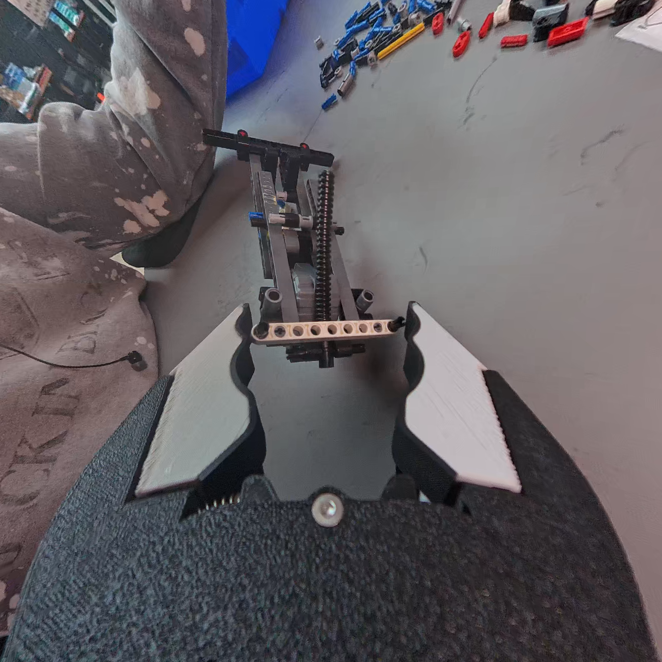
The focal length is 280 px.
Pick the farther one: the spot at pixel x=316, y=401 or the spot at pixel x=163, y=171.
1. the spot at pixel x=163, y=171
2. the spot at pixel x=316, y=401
1. the spot at pixel x=163, y=171
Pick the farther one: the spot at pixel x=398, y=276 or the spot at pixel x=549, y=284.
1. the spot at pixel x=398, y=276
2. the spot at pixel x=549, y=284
1. the spot at pixel x=398, y=276
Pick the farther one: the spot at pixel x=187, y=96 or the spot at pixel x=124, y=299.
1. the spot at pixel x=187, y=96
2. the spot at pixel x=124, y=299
2. the spot at pixel x=124, y=299
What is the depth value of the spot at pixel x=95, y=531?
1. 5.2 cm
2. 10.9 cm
1. 5.2 cm
